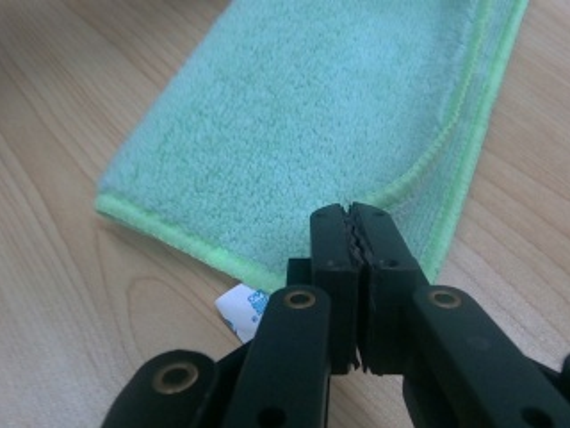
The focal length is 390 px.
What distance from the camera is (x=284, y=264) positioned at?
0.122 metres

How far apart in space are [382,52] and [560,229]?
0.337 ft

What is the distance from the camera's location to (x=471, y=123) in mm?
152

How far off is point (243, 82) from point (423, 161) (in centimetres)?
8.4

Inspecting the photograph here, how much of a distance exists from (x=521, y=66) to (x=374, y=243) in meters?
0.138

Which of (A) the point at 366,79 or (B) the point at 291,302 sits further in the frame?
(A) the point at 366,79

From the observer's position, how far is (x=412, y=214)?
129 mm

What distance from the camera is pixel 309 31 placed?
0.178 meters

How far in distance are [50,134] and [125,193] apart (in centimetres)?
6.6

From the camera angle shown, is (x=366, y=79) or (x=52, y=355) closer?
(x=52, y=355)

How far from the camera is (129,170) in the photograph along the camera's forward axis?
14.9 cm

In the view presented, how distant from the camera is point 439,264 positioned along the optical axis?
0.130 metres

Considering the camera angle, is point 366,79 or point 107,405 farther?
point 366,79

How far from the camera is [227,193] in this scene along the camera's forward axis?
5.55 inches

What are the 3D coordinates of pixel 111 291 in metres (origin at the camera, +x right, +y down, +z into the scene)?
(-0.062, 0.028, 0.142)

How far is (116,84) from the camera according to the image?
0.187 meters

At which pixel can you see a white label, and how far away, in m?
[243, 312], 0.124 m

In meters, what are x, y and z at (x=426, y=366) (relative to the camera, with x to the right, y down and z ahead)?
(0.024, 0.026, 0.064)
